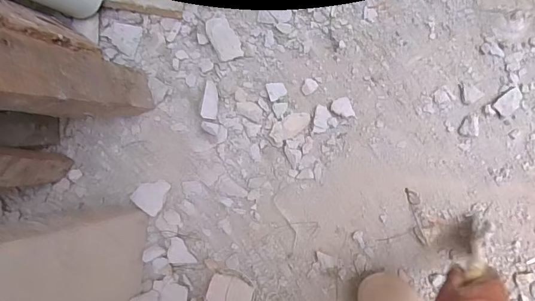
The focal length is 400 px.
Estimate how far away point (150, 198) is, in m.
0.698
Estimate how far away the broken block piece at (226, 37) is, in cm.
67.4
